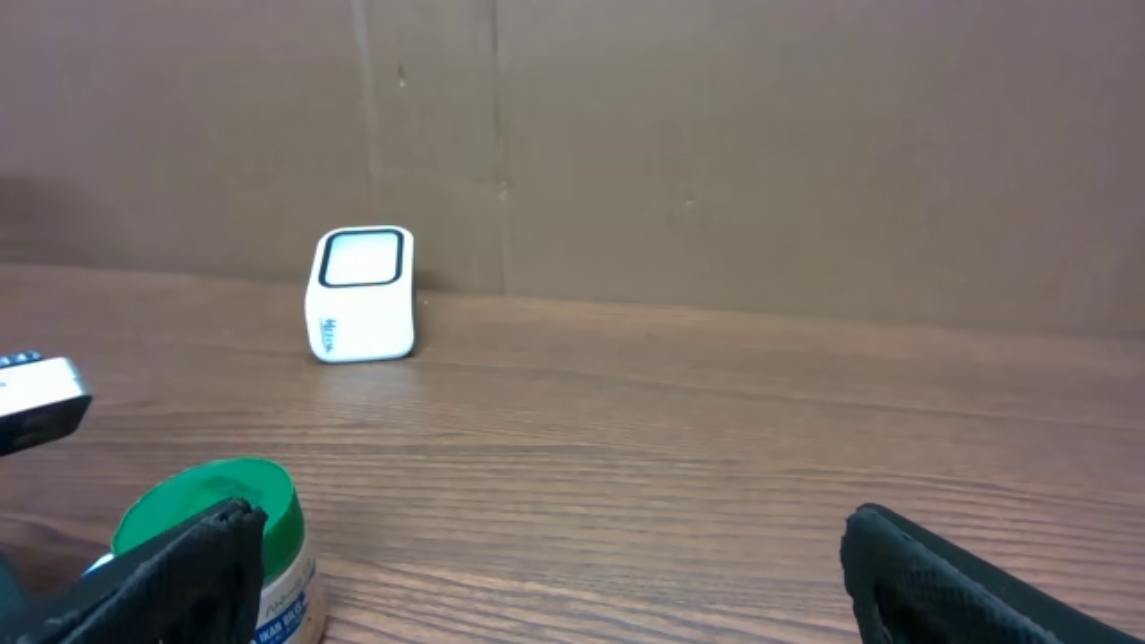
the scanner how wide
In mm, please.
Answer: 92
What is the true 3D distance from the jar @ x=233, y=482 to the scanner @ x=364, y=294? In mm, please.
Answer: 267
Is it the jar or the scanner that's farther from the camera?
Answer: scanner
